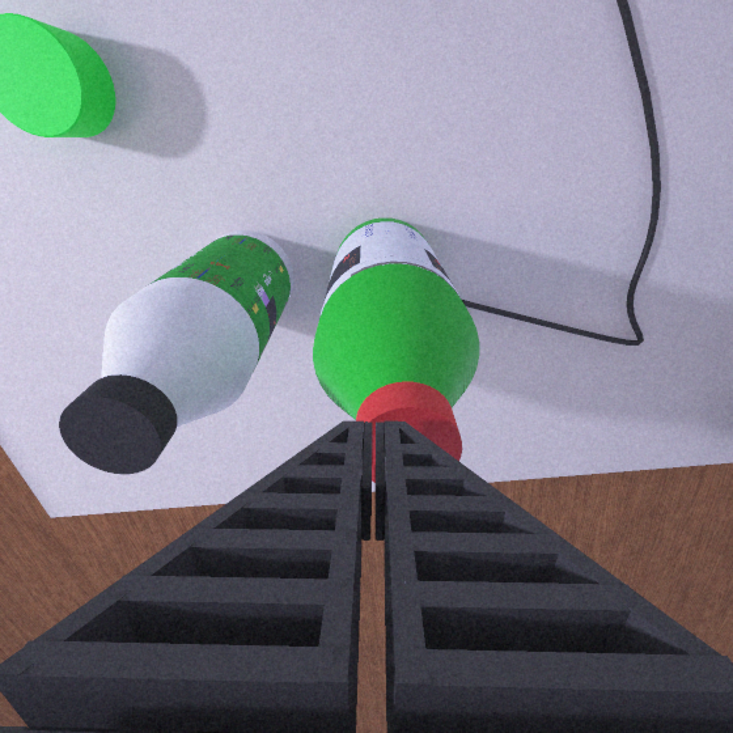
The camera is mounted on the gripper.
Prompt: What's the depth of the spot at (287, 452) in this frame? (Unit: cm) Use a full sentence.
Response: The spot at (287, 452) is at a depth of 35.1 cm.

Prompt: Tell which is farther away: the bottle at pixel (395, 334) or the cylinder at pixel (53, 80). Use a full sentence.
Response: Between the cylinder at pixel (53, 80) and the bottle at pixel (395, 334), the one that lies farther from the camera is the cylinder.

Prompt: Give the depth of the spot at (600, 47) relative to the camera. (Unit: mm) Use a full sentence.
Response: The spot at (600, 47) has a depth from the camera of 218 mm.

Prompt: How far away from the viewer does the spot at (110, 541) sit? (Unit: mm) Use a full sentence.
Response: The depth of the spot at (110, 541) is 1369 mm.

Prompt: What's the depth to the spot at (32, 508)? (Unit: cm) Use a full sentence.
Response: In this image, the depth of the spot at (32, 508) is roughly 129.5 cm.

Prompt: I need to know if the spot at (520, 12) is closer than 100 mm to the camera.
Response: no

